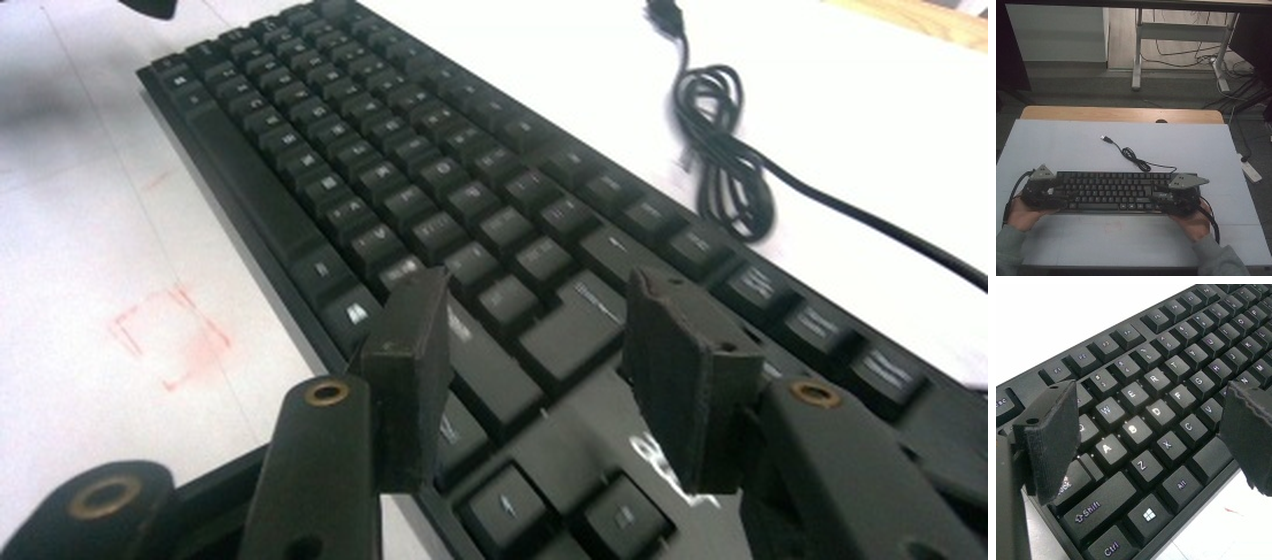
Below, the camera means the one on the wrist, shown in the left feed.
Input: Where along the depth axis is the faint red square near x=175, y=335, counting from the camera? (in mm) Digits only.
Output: 178
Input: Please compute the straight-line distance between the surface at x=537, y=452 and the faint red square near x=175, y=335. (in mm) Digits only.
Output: 135
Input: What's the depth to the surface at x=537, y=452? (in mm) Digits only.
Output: 129
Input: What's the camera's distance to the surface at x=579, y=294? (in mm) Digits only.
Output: 153
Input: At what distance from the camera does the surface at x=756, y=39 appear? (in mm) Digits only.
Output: 291
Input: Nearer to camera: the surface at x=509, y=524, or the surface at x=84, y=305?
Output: surface at x=509, y=524
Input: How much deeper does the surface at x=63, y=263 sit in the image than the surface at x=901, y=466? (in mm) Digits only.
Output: 148
